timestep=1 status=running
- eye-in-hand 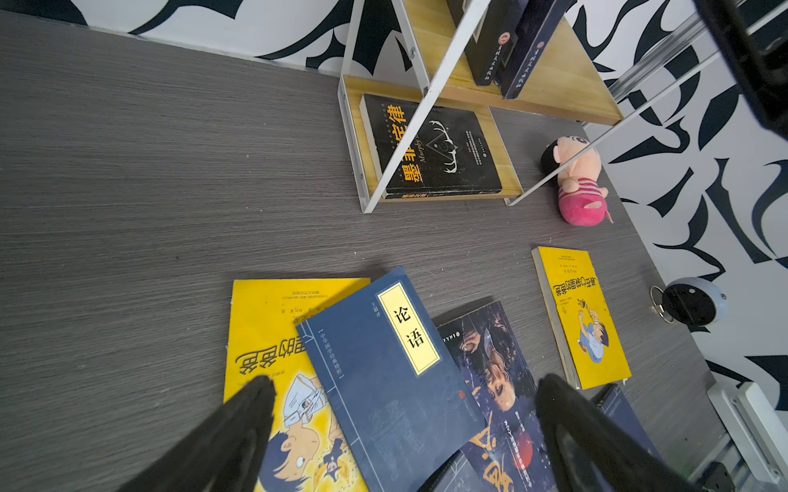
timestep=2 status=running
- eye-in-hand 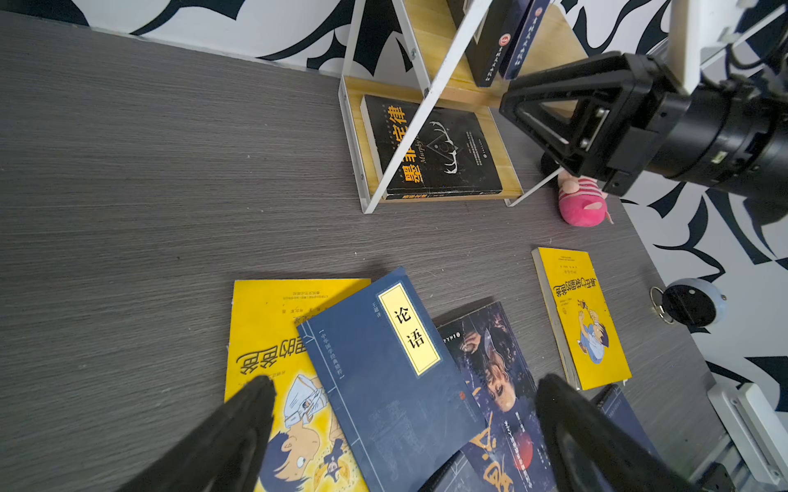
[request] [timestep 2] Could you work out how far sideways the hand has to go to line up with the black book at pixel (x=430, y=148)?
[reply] The sideways correction needed to align the end effector with the black book at pixel (x=430, y=148) is 1.8 inches right.
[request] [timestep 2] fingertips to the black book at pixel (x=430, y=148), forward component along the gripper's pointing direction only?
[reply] Looking down the gripper's axis, the fingertips are behind the black book at pixel (x=430, y=148) by 14.1 inches.
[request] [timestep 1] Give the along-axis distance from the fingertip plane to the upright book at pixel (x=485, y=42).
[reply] The along-axis distance from the fingertips to the upright book at pixel (x=485, y=42) works out to 7.4 inches.
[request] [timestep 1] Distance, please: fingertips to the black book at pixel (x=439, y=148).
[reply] Distance from the claw tips to the black book at pixel (x=439, y=148) is estimated at 14.6 inches.
